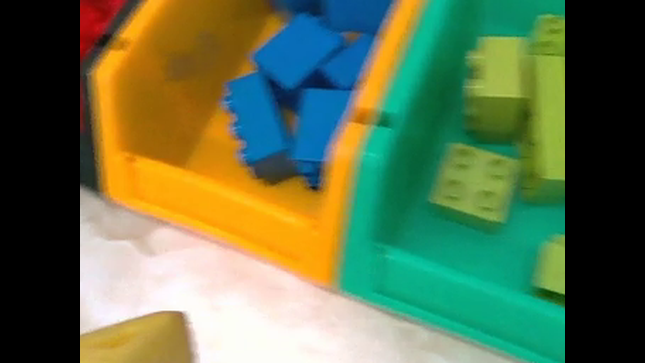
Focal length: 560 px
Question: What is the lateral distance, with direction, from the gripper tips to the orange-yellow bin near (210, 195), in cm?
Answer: 7.3 left

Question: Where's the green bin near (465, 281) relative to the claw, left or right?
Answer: right

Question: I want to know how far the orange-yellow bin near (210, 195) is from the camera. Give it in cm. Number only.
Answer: 24.1

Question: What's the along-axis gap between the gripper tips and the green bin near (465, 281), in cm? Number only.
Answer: 9.5

